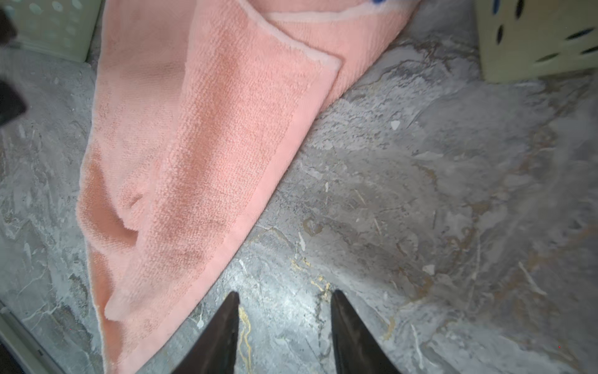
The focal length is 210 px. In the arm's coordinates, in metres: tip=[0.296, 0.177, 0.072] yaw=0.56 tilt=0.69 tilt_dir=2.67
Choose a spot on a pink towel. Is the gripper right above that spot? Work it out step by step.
Pink towel: pixel (221, 75)
Spot straight below the gripper: (316, 267)
Offset right in the image ~ -0.059 m
Offset up in the image ~ 0.130 m
Image right, in the arm's axes = (cos(yaw), sin(yaw)) = (cos(0.56), sin(0.56)) = (0.847, 0.531)
Image up, in the arm's axes = (-sin(yaw), cos(yaw)) = (-0.531, 0.847)
Move = offset right * image right + offset up * image up = -0.059 * (0.847, 0.531) + 0.130 * (-0.531, 0.847) = (-0.119, 0.079) m
Goal = tip + move = (0.296, 0.177) + (-0.119, 0.079) = (0.177, 0.256) m
Distance to move = sqrt((-0.119)**2 + 0.079**2) = 0.143 m
Lined up (within 0.02 m)? 0.143 >= 0.02, so no
